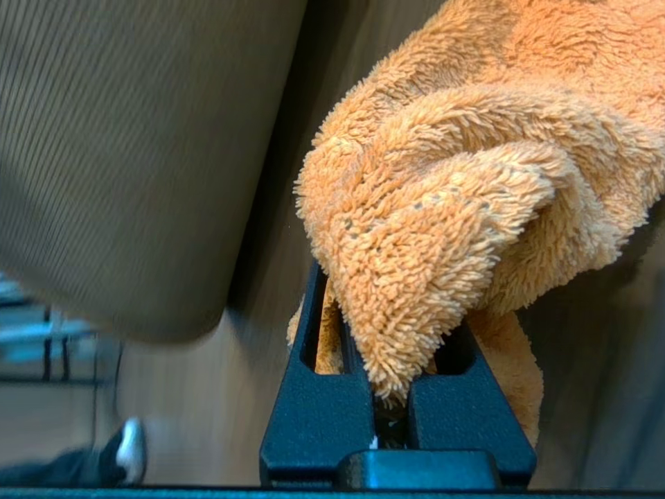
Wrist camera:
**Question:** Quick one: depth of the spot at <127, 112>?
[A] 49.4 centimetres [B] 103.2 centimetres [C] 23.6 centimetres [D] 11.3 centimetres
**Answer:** C

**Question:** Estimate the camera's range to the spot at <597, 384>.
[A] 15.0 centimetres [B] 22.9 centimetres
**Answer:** A

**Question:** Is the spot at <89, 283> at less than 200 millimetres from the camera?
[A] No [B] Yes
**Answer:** A

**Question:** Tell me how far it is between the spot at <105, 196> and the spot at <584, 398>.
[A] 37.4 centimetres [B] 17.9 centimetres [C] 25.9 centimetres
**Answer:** C

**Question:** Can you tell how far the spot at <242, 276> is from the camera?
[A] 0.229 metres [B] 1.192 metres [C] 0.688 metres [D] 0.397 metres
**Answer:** D

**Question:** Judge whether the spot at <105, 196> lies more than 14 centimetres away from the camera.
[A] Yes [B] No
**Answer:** A

